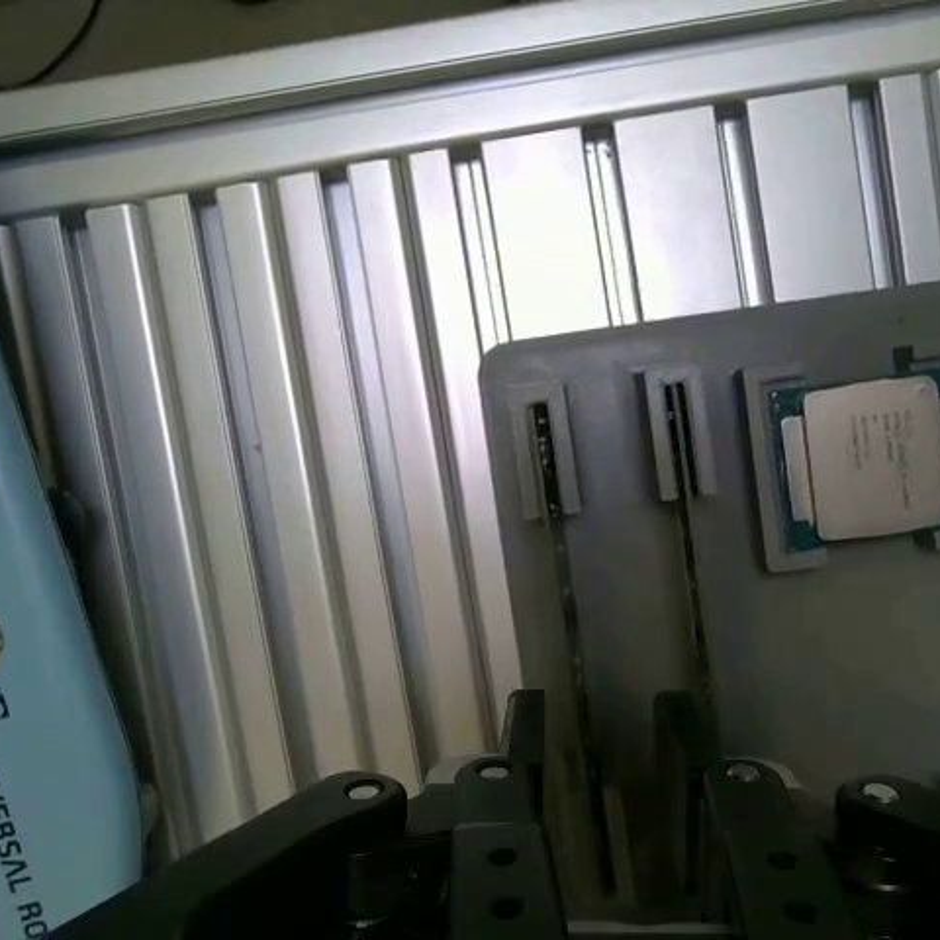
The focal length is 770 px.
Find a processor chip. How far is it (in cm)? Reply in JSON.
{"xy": [872, 431], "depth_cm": 21.1}
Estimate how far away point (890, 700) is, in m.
0.228
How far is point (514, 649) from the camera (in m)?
0.234
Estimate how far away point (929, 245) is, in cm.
22.9
